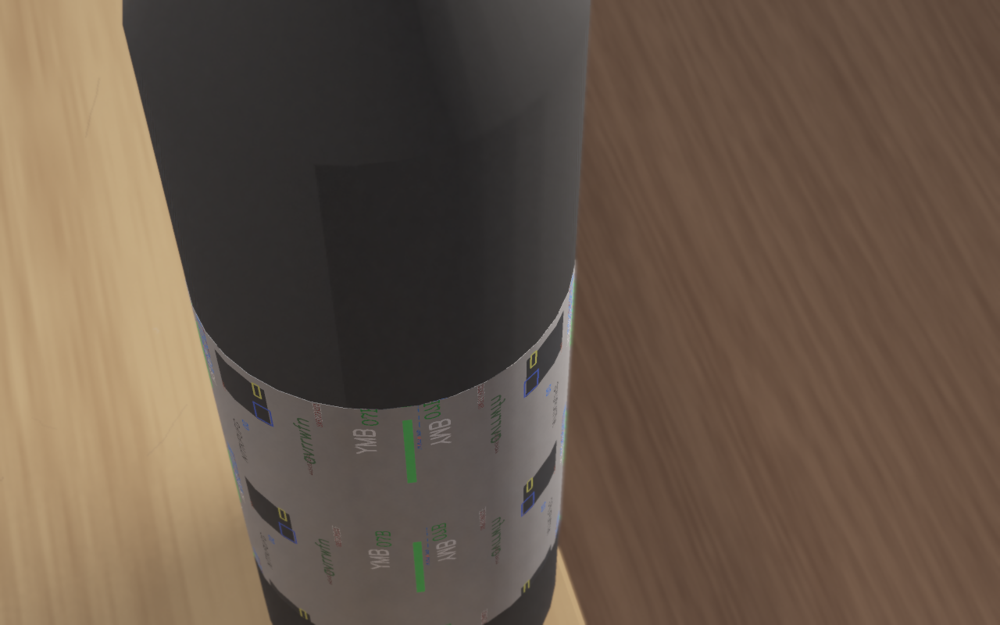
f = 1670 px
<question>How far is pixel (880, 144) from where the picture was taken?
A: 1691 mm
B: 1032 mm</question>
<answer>A</answer>
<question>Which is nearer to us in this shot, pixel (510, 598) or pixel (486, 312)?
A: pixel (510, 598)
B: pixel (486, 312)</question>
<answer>B</answer>
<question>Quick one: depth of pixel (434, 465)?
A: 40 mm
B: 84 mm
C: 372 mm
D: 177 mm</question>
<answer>C</answer>
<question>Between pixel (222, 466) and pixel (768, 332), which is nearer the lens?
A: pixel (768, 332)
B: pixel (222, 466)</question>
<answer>B</answer>
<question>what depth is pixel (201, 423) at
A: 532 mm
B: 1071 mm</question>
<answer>A</answer>
